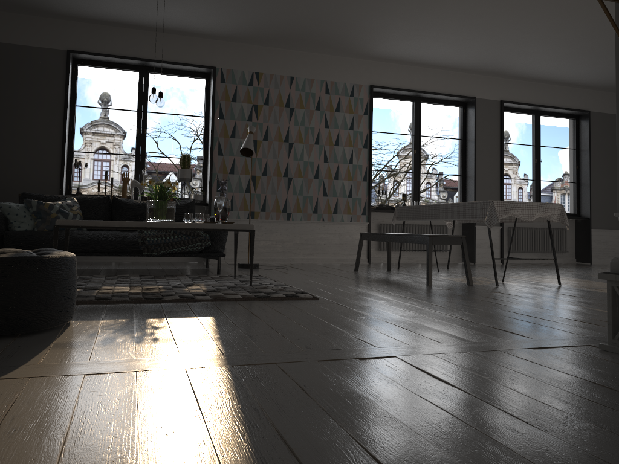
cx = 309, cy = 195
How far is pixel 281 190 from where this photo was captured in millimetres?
7396

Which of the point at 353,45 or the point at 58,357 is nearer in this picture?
the point at 58,357

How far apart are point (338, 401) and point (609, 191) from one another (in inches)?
366

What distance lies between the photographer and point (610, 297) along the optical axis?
2.25 meters

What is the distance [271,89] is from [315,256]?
2.42 m

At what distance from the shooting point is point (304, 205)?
24.6 feet

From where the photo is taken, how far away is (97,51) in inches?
265

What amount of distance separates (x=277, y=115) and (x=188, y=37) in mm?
1552

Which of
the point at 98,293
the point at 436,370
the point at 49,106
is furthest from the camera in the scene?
the point at 49,106

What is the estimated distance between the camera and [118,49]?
6.81 m

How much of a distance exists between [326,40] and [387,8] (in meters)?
1.28

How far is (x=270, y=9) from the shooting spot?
618 cm

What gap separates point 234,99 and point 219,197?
10.2ft

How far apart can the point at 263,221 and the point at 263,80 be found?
76.6 inches

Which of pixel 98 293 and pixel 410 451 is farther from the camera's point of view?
pixel 98 293

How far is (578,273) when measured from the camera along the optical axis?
6.80m

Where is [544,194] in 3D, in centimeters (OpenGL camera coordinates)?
(2073, 11, -4708)

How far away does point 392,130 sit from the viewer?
42650 mm

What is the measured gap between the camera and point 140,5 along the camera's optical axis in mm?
6143

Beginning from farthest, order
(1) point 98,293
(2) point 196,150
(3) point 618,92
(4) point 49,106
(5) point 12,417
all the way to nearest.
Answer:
(2) point 196,150 → (4) point 49,106 → (1) point 98,293 → (3) point 618,92 → (5) point 12,417

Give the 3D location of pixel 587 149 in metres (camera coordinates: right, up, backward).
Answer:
(4.76, 0.79, -9.16)

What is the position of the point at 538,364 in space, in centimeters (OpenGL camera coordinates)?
(85, -63, -198)
